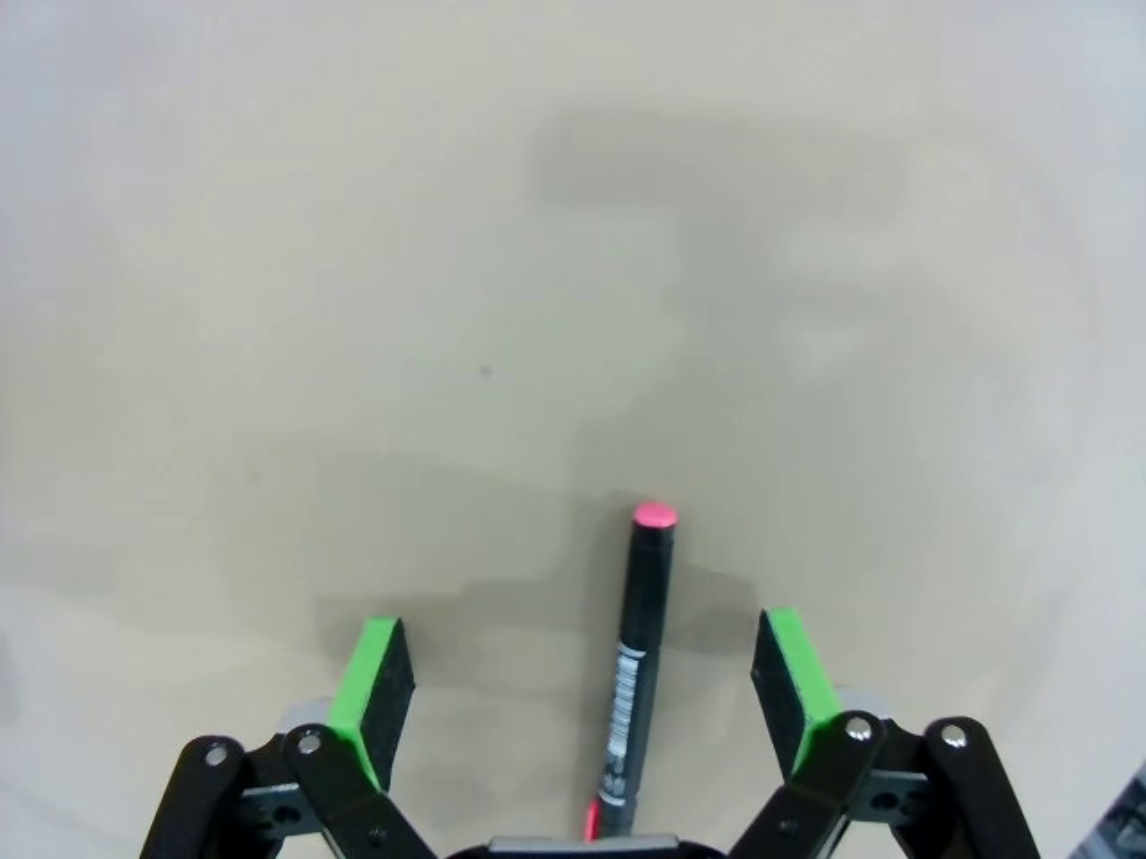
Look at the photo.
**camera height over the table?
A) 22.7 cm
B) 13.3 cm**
B) 13.3 cm

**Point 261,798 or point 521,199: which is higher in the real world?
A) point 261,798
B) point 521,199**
A) point 261,798

